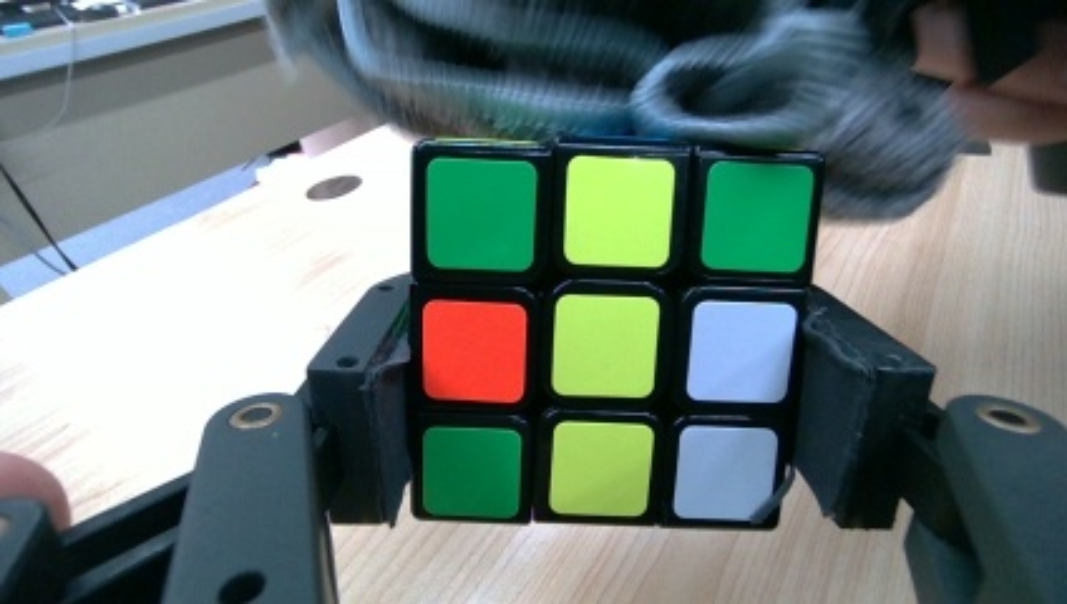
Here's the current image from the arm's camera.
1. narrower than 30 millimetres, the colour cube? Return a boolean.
false
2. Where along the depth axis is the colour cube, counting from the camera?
about 84 millimetres
